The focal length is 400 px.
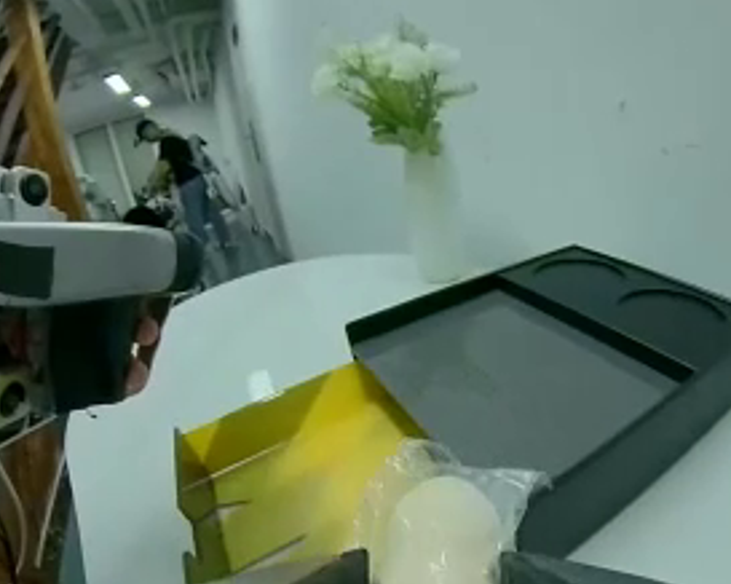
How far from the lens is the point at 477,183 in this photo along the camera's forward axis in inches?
24.53

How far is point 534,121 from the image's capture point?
1.552ft

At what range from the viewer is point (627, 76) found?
33.2cm

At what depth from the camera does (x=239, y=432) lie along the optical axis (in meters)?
0.290

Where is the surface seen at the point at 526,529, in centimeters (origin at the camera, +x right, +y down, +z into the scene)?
(6.5, 9.8, 13.9)

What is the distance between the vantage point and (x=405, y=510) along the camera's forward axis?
0.348 feet

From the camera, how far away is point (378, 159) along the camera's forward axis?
98.5 cm

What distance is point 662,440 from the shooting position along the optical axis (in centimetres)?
17.5

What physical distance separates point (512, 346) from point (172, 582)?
0.911 ft

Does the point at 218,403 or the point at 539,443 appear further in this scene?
the point at 218,403

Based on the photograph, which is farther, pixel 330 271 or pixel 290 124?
pixel 290 124

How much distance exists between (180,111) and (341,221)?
383.0 cm

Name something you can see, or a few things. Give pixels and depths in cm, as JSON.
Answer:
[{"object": "black lid", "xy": [558, 365], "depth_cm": 23.3}, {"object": "makeup sponge", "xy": [440, 566], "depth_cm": 9.4}, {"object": "yellow box", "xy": [271, 464], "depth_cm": 28.7}]

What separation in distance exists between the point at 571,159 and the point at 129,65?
16.125ft

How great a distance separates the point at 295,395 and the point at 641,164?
0.392 meters

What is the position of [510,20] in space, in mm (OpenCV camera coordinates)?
(169, -354, 456)

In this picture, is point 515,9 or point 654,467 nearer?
point 654,467

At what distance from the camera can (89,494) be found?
11.84 inches
